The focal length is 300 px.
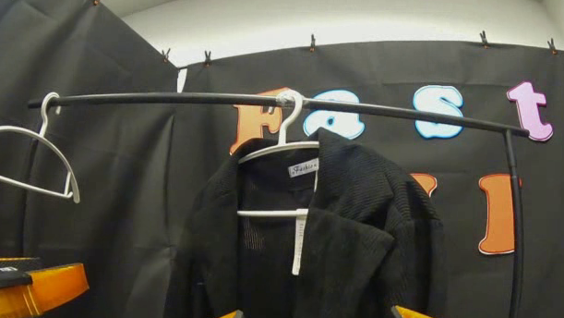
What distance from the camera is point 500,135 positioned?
2.911 feet

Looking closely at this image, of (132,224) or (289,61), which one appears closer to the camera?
(132,224)

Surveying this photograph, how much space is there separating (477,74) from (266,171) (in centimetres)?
110.5

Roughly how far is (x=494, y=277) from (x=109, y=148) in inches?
59.89

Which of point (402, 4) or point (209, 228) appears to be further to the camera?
point (402, 4)

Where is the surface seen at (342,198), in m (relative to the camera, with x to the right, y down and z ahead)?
(0.064, 0.048, 0.308)

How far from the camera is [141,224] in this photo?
114.9cm

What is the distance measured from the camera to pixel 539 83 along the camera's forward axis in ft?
2.893

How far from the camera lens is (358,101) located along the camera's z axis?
1155mm

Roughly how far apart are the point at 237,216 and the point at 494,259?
874 mm

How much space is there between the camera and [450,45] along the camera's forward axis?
110.7cm

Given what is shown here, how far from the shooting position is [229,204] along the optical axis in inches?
16.17

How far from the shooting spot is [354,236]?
26.4 cm

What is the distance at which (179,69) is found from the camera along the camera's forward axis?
1623 millimetres

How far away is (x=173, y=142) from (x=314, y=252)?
4.073ft

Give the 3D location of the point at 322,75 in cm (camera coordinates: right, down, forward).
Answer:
(17.5, -42.6, 126.7)

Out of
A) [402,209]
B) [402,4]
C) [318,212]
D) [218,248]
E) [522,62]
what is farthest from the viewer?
[402,4]

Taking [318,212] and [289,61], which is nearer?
[318,212]

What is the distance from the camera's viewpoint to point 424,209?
0.838 feet

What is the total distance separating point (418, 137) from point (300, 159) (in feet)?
2.605

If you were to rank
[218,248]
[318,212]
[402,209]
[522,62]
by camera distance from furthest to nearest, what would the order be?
[522,62] > [218,248] > [318,212] > [402,209]

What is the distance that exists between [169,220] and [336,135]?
1152mm

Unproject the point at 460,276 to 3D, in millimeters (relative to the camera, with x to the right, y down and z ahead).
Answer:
(579, 437, 770)
